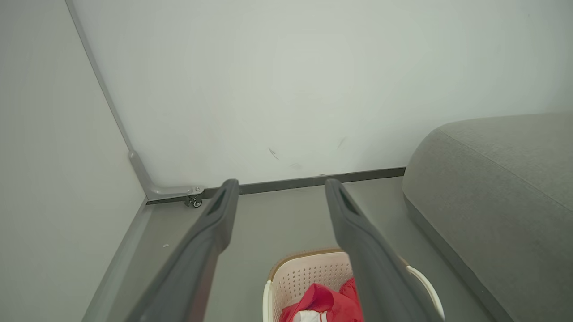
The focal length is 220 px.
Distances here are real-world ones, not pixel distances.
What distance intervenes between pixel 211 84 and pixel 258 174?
385 mm

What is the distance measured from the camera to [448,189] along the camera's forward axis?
52.7 centimetres

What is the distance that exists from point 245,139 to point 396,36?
0.604m

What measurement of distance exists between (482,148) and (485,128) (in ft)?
0.298

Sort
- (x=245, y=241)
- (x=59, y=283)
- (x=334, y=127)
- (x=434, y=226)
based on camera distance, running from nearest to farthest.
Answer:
(x=59, y=283) → (x=434, y=226) → (x=245, y=241) → (x=334, y=127)

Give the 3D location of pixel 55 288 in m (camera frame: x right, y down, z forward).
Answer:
(-0.469, 0.270, 0.416)

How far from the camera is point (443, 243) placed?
1.881 feet

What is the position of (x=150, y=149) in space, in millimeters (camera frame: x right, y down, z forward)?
(-484, -24, 780)

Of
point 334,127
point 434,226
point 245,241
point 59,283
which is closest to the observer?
point 59,283

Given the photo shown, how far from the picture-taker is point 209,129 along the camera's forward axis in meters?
0.776

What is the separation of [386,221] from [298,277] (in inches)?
16.11

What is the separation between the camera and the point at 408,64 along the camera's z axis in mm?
734

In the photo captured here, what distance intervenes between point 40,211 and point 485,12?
1.298 meters

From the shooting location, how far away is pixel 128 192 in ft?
2.322

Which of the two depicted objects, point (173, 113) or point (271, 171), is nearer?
point (173, 113)

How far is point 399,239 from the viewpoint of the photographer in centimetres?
69.3

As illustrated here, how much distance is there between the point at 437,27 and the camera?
2.226 feet

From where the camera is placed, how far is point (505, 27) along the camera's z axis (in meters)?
0.693

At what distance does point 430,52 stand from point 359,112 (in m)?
0.297

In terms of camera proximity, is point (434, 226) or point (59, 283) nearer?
point (59, 283)

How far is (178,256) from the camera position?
0.066 meters

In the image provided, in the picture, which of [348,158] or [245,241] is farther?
[348,158]

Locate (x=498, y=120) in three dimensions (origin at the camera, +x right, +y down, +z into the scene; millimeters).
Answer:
(564, -92, 558)
